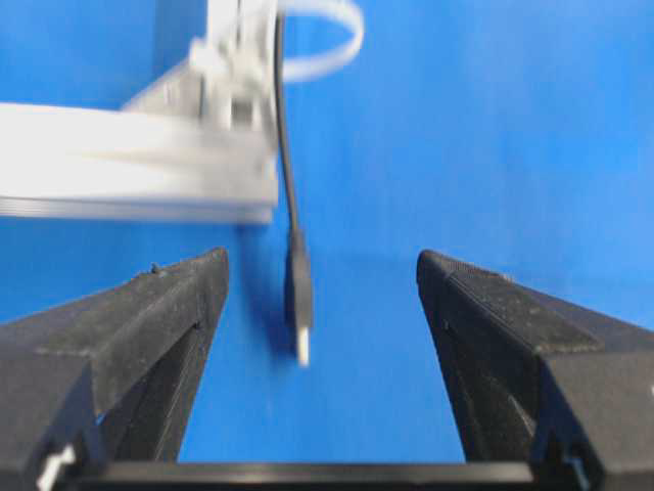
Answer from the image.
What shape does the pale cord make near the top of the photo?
A curved loop

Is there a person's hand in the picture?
No

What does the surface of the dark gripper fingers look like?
It looks dark grey with a fine, slightly grainy texture.

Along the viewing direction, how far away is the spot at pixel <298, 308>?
The distance between the lens and the spot at pixel <298, 308> is 9.1 in.

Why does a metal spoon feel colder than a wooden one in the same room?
Metal conducts heat away from your hand faster than wood does.

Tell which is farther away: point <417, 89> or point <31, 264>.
Of point <417, 89> and point <31, 264>, the more distant from the viewpoint is point <417, 89>.

